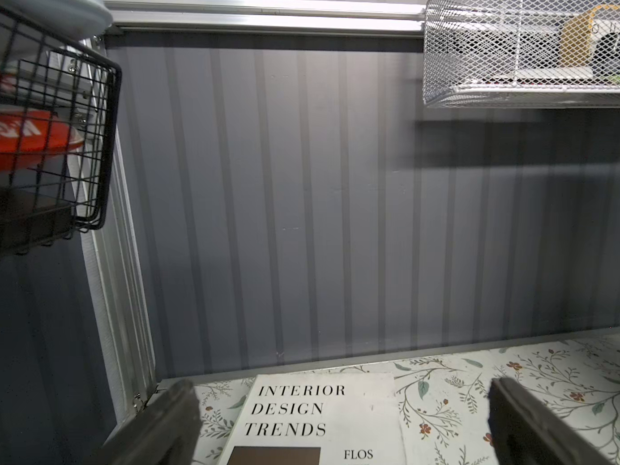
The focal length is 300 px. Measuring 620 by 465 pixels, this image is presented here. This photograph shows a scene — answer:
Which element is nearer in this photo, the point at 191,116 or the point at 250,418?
the point at 250,418

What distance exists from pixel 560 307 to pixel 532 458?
57.7 centimetres

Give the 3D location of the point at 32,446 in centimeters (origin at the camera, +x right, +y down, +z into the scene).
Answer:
(-31.0, 22.6, 38.1)

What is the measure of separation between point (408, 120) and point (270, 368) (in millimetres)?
411

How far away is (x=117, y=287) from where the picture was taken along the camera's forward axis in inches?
16.92

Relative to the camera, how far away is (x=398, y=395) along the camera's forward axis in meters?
0.38

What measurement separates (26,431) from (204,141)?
36.9cm

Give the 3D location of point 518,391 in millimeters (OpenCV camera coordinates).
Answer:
(59, 42, 80)

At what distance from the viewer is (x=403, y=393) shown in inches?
15.13

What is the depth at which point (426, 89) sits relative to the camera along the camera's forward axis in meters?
0.38

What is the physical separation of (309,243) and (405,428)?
24.9 cm

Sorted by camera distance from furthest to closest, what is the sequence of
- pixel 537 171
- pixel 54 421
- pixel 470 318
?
pixel 470 318 → pixel 537 171 → pixel 54 421

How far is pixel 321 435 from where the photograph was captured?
11.51 inches

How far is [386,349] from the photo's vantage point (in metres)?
0.50

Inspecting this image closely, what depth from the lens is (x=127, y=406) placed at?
1.458 feet

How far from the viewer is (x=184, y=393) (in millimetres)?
93

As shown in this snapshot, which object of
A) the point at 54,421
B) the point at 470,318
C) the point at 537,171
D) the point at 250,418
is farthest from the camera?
the point at 470,318

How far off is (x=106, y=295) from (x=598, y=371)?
0.67 meters

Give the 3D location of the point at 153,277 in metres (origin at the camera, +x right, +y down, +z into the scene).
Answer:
(-0.221, 0.059, 0.460)

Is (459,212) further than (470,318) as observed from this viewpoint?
No

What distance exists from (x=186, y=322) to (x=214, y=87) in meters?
0.32

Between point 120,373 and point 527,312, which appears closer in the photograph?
point 120,373

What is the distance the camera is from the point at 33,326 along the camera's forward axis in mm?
375
